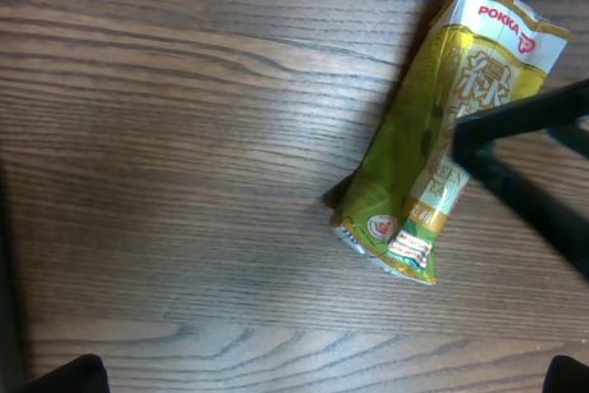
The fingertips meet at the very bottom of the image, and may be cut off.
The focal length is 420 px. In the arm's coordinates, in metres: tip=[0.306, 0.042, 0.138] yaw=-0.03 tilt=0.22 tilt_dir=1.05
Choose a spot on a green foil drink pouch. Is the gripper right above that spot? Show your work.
Green foil drink pouch: at (491, 49)
Going straight down, the gripper lands at: (289, 223)
Error right in the image ≈ 0.081 m
Error up in the image ≈ 0.086 m
Image right, in the arm's axes = (cos(yaw), sin(yaw)) = (cos(-0.03), sin(-0.03)) = (1.000, -0.030)
Image up, in the arm's axes = (-sin(yaw), cos(yaw)) = (0.030, 1.000)
Move = error right * image right + error up * image up = 0.081 * (1.000, -0.030) + 0.086 * (0.030, 1.000) = (0.084, 0.084) m
New position = tip + move = (0.306, 0.042) + (0.084, 0.084) = (0.390, 0.126) m
Length of the move = sqrt(0.084^2 + 0.084^2) = 0.119 m
Lined up (within 0.02 m)? 0.119 >= 0.02, so no
